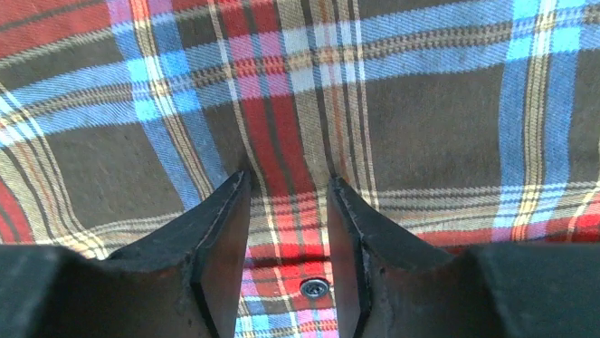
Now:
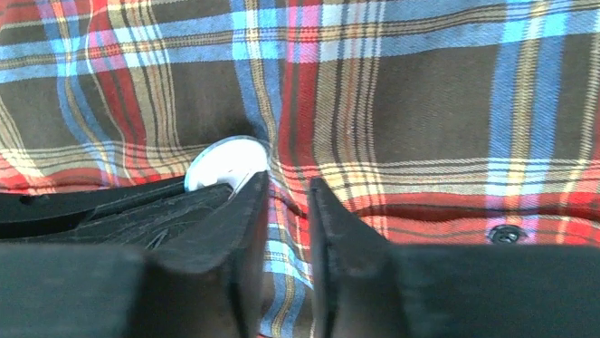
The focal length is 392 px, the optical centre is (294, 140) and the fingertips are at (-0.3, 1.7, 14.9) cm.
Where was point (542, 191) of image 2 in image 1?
[551, 218]
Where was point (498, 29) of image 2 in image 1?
[500, 45]
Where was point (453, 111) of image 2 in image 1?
[458, 134]
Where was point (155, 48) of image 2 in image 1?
[14, 121]
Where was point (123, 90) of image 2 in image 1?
out of view
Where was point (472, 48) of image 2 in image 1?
[476, 66]
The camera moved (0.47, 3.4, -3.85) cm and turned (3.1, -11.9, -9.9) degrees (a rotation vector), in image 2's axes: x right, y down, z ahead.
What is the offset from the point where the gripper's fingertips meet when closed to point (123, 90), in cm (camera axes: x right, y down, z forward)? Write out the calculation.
In image 1: out of view, so can't triangulate
Depth by eye ≈ 20.8 cm
Right of the camera = (x − centre x) × depth / focal length = (123 − 294) × 20.8 / 392 = -9.1 cm
Down from the camera = (y − centre y) × depth / focal length = (90 − 140) × 20.8 / 392 = -2.7 cm
Offset = (right, down, depth) − fingertips = (-9.1, -2.7, 20.8) − (-0.3, 1.7, 14.9) = (-8.8, -4.4, 5.9) cm
Would closing now pinch that exact spot? no
